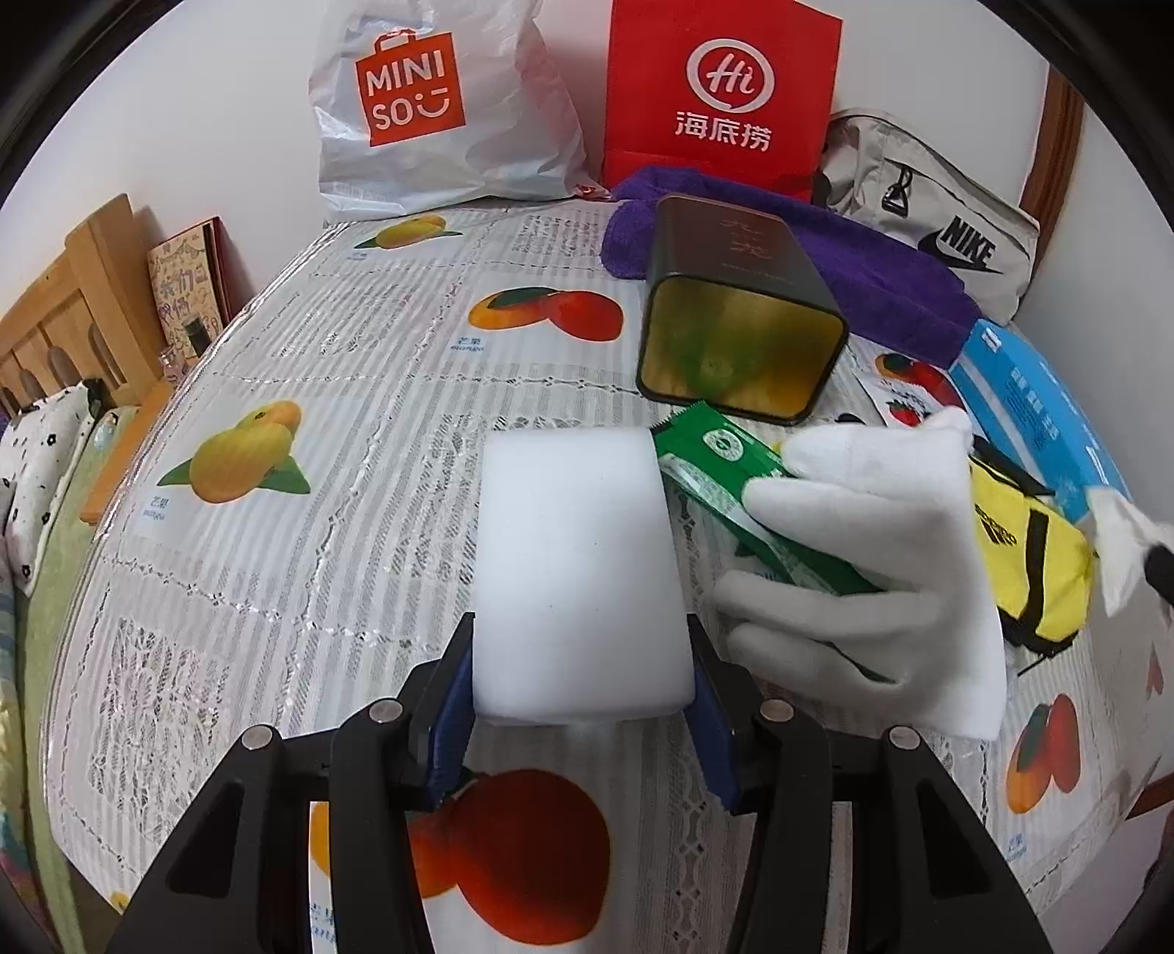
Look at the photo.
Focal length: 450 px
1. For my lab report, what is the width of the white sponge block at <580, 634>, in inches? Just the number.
1.9
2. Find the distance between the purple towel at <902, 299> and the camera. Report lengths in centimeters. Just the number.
21.9
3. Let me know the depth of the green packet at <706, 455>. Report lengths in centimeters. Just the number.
16.4
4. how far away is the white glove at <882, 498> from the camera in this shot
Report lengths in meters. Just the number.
0.103
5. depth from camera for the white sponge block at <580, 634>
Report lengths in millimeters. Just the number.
98
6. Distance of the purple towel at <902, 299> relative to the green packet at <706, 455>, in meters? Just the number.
0.213
